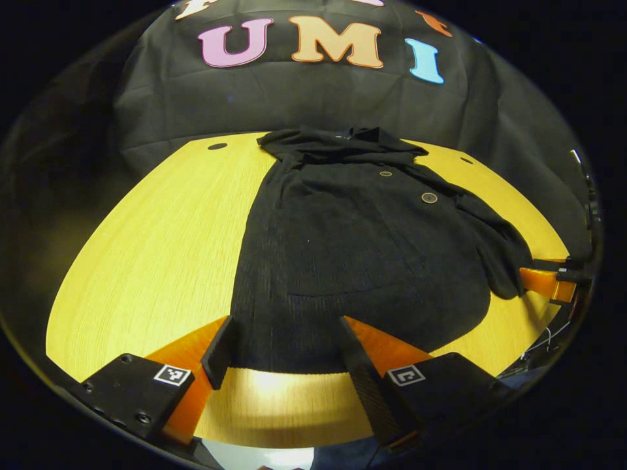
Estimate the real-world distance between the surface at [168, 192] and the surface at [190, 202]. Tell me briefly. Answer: Estimated: 6.5 centimeters.
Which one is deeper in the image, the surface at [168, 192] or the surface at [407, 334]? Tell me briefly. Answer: The surface at [168, 192] is the farther one.
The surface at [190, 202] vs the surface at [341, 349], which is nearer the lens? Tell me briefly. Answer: The surface at [341, 349] is closest.
